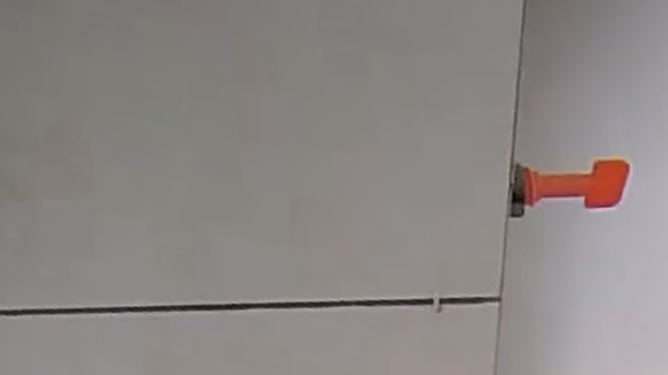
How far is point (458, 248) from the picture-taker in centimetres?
44.8

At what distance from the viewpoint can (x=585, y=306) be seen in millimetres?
841

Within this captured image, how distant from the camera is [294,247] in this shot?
451 millimetres

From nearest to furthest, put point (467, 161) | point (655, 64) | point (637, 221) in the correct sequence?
point (467, 161), point (655, 64), point (637, 221)

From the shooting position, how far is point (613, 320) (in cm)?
84.0

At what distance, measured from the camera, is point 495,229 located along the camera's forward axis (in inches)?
17.26

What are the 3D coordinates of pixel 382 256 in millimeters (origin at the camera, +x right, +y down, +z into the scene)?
(23, 33, 452)

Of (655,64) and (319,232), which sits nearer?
(319,232)

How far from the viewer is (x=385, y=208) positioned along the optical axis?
1.417 feet

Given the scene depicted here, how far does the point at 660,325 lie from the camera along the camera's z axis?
0.840 metres

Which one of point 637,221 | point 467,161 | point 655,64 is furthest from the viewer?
point 637,221

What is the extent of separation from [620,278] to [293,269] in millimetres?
456

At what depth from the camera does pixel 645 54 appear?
2.312ft

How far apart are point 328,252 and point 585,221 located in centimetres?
40.7

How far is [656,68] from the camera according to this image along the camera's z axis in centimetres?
71.1

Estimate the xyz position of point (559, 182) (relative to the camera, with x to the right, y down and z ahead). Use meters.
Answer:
(0.088, -0.002, 0.371)

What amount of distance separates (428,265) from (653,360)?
476 mm

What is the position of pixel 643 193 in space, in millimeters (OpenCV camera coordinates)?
(255, 5, 783)

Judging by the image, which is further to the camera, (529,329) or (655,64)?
(529,329)

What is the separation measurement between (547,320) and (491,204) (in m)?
0.451

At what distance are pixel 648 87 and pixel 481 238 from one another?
34.1 cm

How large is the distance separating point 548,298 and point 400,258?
42.5cm

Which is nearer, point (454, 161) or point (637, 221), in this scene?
point (454, 161)
